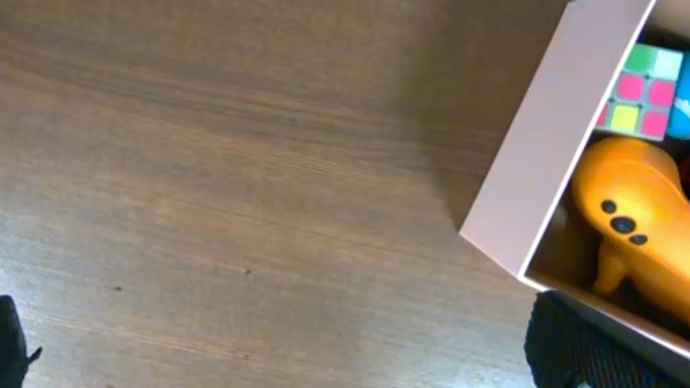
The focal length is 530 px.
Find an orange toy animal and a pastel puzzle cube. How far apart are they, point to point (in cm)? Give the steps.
Orange toy animal: at (674, 246), depth: about 32.1 cm
Pastel puzzle cube: at (633, 114), depth: about 32.9 cm
Difference in the image plane: about 8.4 cm
Depth difference = 32.9 - 32.1 = 0.8 cm
Straight-line distance = sqrt(difference in the image plane^2 + depth difference^2) = sqrt(8.4^2 + 0.8^2) = 8.4 cm
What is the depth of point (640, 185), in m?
0.32
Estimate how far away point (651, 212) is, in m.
0.32
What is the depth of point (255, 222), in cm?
39.6
